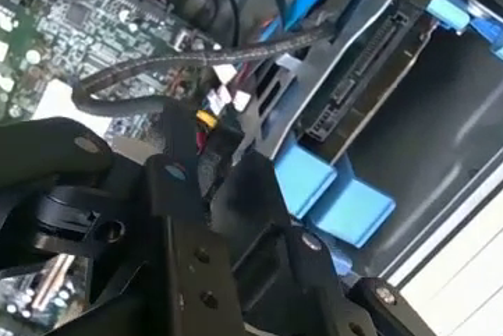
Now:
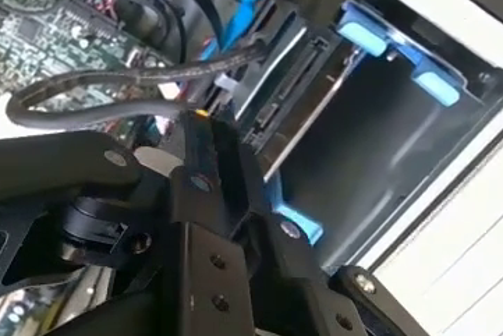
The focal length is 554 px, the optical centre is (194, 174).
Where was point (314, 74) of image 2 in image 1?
[391, 50]
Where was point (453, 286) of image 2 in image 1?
[494, 260]
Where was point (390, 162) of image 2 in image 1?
[455, 136]
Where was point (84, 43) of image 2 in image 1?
[132, 27]
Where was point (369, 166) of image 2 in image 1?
[432, 141]
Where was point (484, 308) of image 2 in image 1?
out of view
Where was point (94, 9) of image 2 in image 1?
out of view
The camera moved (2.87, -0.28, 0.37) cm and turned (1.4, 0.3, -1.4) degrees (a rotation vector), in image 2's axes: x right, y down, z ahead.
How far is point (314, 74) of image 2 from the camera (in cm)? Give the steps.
In image 1: (391, 50)
Lens distortion: small
Corrected for the turn = (391, 50) rotated by (-1.4, -0.3, 1.4) degrees = (390, 69)
Shift in x = 390 - 314 = 76 px
Pixels from centre = 390 - 194 = 196 px
Depth = (focal length · move right - pixels from centre · move ahead) / shift = (554 · 2.87 - 196 · 0.37) / 76 = (1589.98 - 72.52) / 76 = 1517.46 / 76 = 20.0 cm
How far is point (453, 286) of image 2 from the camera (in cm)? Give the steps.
In image 1: (494, 260)
Lens distortion: small
Corrected for the turn = (494, 260) rotated by (-1.4, -0.3, 1.4) degrees = (489, 281)
Shift in x = 489 - 453 = 36 px
Pixels from centre = 489 - 194 = 295 px
Depth = (focal length · move right - pixels from centre · move ahead) / shift = (554 · 2.87 - 295 · 0.37) / 36 = (1589.98 - 109.15) / 36 = 1480.83 / 36 = 41.1 cm
